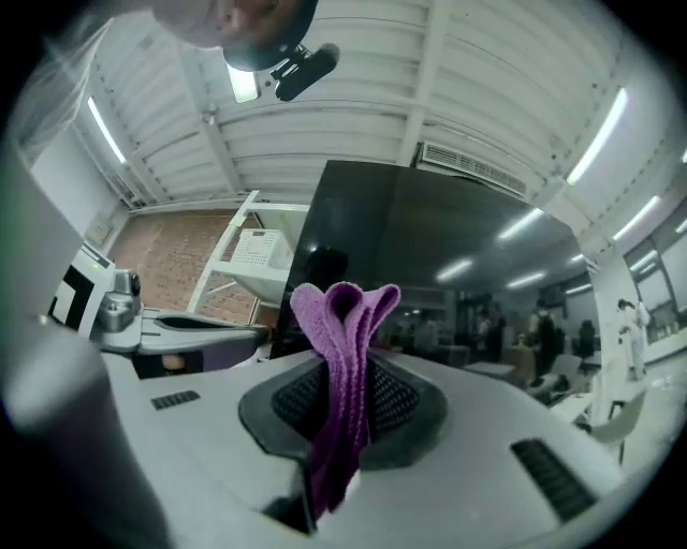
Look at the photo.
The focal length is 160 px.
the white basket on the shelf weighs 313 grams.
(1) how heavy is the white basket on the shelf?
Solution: 313 grams
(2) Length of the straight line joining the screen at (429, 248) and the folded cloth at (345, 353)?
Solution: 37.6 centimeters
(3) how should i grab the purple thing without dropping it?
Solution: pinch it firmly through all its layers near the middle and lift slowly so it doesn't unfold.
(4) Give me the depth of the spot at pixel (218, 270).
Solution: 68.3 centimeters
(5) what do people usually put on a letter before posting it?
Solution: a stamp
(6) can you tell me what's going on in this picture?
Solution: a fisheye view of a bright workshop or office shows a purple cloth held in a dark gripper in front of a large glossy black screen, with white shelving and a brick wall off to the left.
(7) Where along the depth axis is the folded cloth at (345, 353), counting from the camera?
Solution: 8.5 centimeters
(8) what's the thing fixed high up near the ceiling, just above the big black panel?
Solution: a long vent or air conditioning unit
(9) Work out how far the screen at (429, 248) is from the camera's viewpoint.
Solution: 38.1 centimeters
